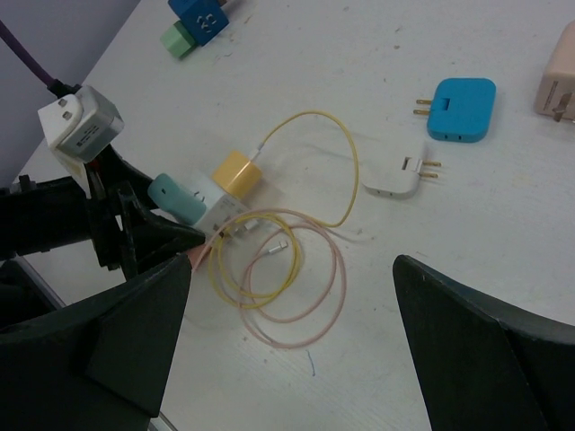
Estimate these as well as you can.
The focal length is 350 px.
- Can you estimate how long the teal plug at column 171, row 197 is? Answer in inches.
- 2.3 inches
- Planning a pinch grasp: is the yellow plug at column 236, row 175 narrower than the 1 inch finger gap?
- no
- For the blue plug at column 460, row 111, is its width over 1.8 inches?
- yes
